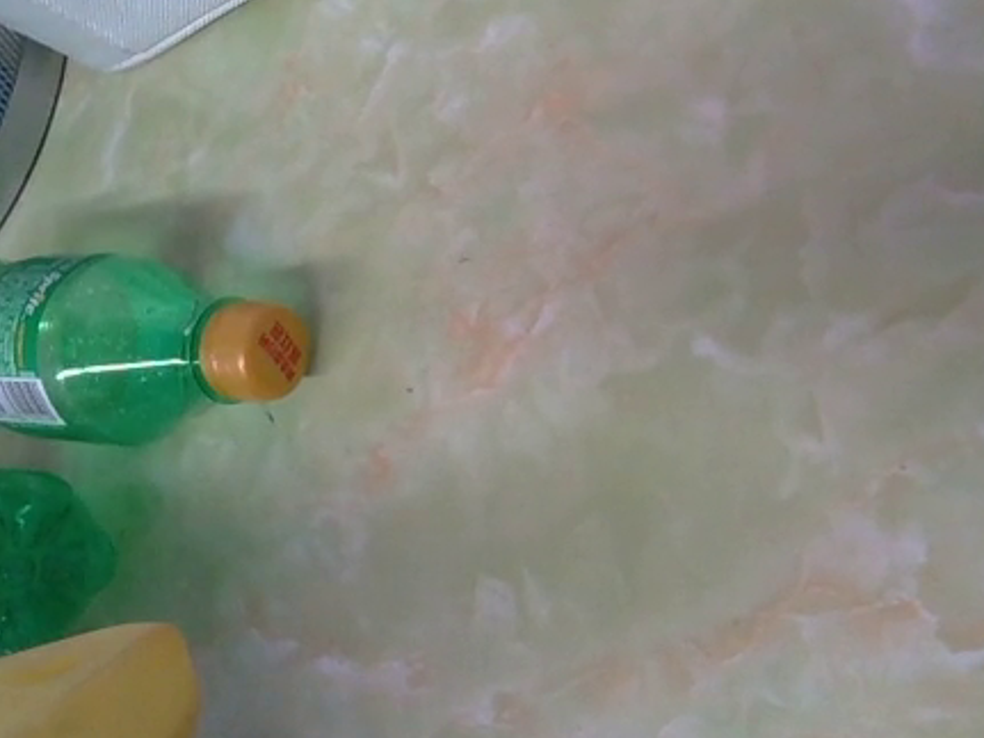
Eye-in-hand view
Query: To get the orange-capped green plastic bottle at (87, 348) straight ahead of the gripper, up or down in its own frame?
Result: Down.
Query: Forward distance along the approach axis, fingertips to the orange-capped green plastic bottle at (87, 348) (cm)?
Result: 16.1 centimeters.
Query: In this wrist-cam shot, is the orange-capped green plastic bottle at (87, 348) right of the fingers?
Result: No.
